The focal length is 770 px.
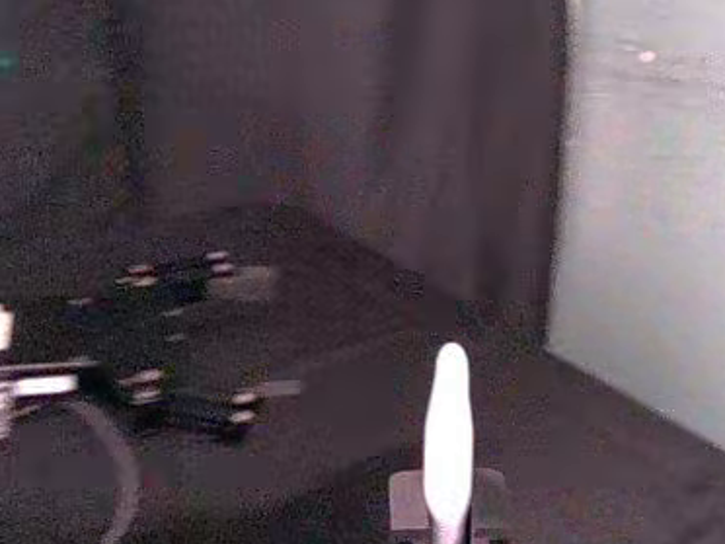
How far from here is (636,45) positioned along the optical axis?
79.2 cm

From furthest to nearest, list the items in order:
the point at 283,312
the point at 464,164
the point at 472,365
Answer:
the point at 464,164, the point at 283,312, the point at 472,365

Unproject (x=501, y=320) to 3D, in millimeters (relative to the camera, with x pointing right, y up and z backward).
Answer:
(177, -61, -973)

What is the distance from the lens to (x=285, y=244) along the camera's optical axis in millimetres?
785

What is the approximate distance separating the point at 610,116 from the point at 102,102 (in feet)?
1.784

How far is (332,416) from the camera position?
512 mm

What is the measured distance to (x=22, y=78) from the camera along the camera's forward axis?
0.709m

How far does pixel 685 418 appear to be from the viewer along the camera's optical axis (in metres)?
0.862

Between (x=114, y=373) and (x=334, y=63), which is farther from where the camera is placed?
(x=334, y=63)

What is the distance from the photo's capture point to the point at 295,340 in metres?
0.605

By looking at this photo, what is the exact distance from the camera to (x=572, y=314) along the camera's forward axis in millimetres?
969

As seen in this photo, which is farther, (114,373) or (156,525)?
(156,525)

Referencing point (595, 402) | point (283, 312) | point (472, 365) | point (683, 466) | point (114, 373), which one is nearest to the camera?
point (114, 373)

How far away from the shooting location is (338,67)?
2.764ft

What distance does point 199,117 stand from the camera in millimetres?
817

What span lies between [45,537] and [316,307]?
0.293 metres

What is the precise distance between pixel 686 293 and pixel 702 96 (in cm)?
21.3

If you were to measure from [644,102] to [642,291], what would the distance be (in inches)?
8.49

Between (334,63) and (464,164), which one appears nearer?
(334,63)

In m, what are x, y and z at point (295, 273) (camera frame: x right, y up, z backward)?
(-0.062, -0.001, -0.720)

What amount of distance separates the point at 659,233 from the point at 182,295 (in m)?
0.598

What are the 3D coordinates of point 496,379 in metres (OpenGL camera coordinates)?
(0.096, -0.076, -0.552)

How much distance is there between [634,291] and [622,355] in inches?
3.40
